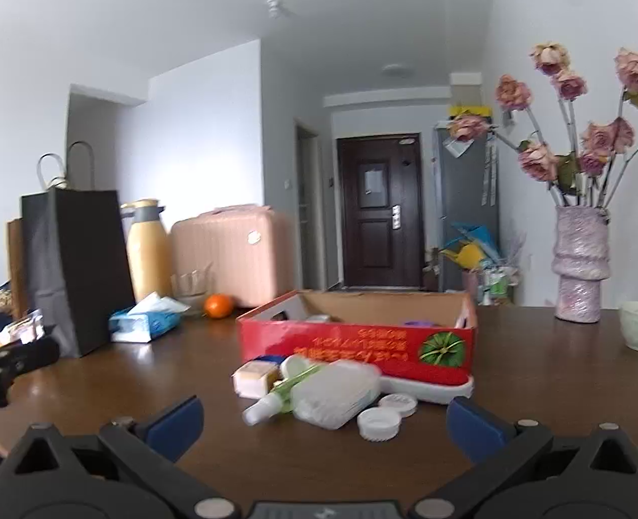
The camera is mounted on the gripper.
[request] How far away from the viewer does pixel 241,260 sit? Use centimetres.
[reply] 87.4 centimetres
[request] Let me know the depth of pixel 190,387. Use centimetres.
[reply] 45.4 centimetres
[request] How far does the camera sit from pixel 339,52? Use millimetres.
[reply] 3385 millimetres
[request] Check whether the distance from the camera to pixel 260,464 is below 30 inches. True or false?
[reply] true
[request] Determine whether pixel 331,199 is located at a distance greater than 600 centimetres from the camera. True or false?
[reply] false
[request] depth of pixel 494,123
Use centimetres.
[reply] 282.8 centimetres
